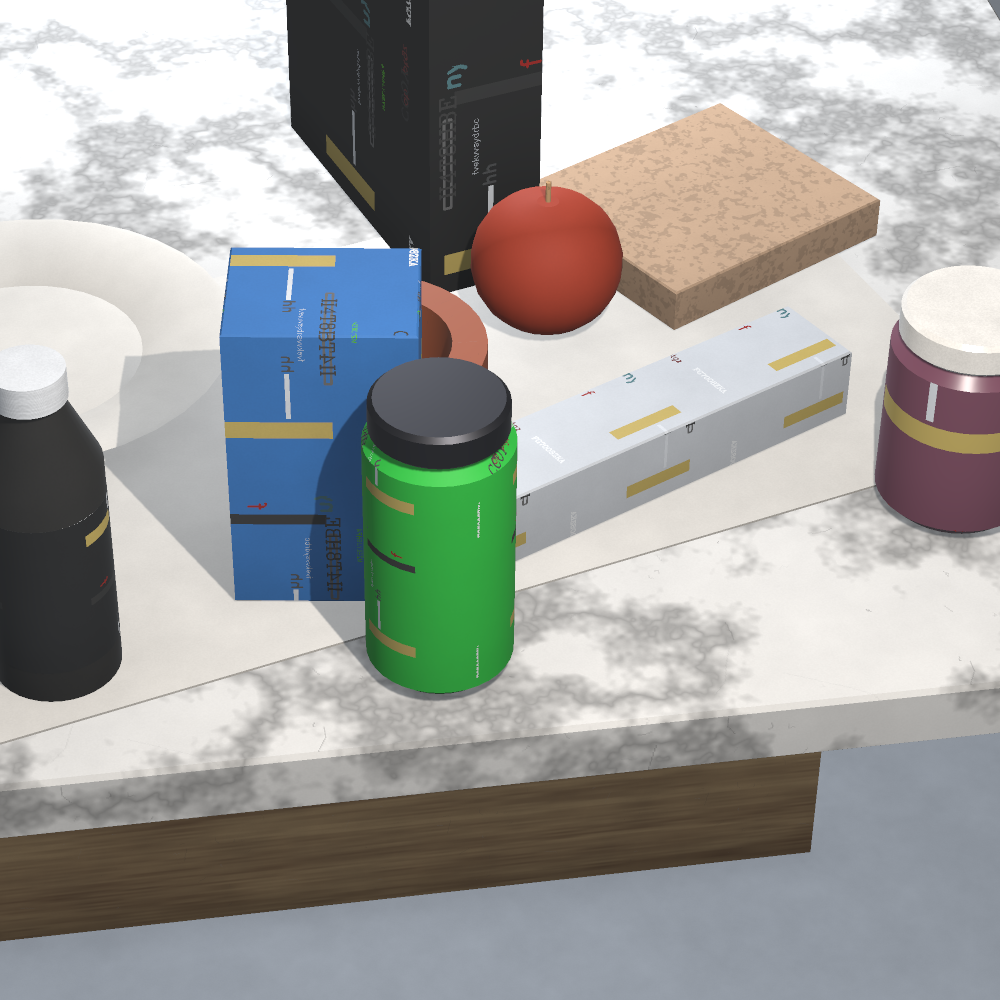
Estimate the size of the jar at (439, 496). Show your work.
True span ≈ 13.6 cm
Opposite edges: (439, 357), (439, 693)
Span in pixels = 693 - 357 = 336 px
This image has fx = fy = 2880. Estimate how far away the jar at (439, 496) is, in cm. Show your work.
Distance from the camera = focal length · true span / span in pixels = 2880 · 13.6 / 336 = 116.6 cm
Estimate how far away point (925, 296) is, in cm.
120.3
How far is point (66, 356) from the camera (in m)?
1.33
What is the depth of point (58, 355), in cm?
108.5
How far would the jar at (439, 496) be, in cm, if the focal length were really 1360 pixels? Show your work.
Distance from the camera = focal length · true span / span in pixels = 1360 · 13.6 / 336 = 55.0 cm
